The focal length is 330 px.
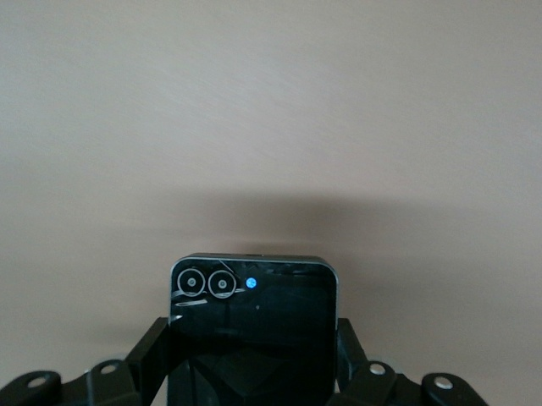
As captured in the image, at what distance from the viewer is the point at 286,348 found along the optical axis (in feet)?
0.450

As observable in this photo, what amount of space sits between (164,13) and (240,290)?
0.183 meters

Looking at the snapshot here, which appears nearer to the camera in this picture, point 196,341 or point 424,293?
point 196,341

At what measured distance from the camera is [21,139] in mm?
221

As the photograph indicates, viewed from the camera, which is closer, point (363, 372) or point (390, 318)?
point (363, 372)

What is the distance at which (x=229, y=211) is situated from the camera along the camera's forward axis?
0.229 m

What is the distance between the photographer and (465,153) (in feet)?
0.725

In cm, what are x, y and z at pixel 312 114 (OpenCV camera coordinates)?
(2.5, -6.1, 21.8)

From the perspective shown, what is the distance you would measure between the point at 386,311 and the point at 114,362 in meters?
0.188

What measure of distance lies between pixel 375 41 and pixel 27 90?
231 millimetres

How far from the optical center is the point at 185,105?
217mm

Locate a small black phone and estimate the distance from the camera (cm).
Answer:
(254, 326), 13.8 cm

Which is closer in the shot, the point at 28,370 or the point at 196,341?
the point at 196,341

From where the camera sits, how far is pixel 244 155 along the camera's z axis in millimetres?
222

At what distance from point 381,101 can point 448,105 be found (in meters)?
0.045

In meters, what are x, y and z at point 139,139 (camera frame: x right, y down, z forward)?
(-0.091, -0.046, 0.221)

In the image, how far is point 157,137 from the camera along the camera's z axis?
22.1 cm

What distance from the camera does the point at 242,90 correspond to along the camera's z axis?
0.216 meters
